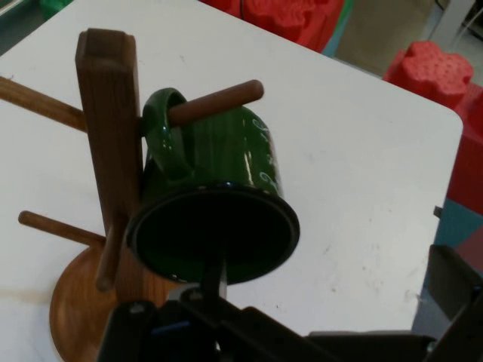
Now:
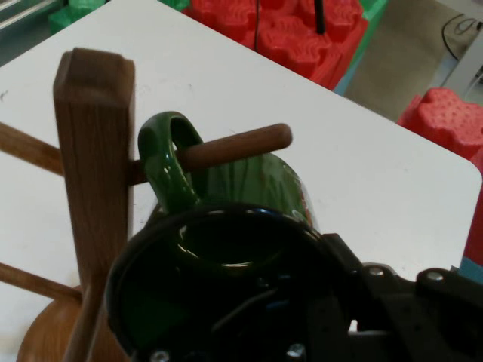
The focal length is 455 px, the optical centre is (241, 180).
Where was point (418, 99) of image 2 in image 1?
[402, 53]
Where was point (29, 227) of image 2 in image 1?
[48, 196]
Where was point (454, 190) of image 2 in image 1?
[435, 136]
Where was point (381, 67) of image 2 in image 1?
[370, 25]
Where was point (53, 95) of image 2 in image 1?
[76, 65]
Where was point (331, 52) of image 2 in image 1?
[316, 14]
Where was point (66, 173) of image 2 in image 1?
[89, 129]
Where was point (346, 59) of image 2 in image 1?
[331, 20]
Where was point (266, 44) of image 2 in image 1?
[252, 11]
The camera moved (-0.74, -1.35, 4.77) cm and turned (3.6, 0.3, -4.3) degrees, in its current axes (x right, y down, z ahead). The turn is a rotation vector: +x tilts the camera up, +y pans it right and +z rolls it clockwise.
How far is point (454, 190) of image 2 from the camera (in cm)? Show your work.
In image 1: (435, 136)
Lens distortion: small
Corrected for the turn = (435, 136) rotated by (-3.6, -0.3, 4.3) degrees = (433, 179)
Shift in x = 433 - 454 = -21 px
Pixels from centre = 433 - 241 = 192 px
Depth = (focal length · move right - pixels from centre · move ahead) / shift = (455 · (-0.74) - 192 · 4.77) / (-21) = (-336.7 - 915.84) / (-21) = -1252.54 / (-21) = 59.6 cm
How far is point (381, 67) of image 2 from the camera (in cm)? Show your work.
In image 1: (370, 25)
Lens distortion: small
Corrected for the turn = (370, 25) rotated by (-3.6, -0.3, 4.3) degrees = (375, 66)
Shift in x = 375 - 381 = -6 px, too small to triangulate
Depth ≈ 166.6 cm
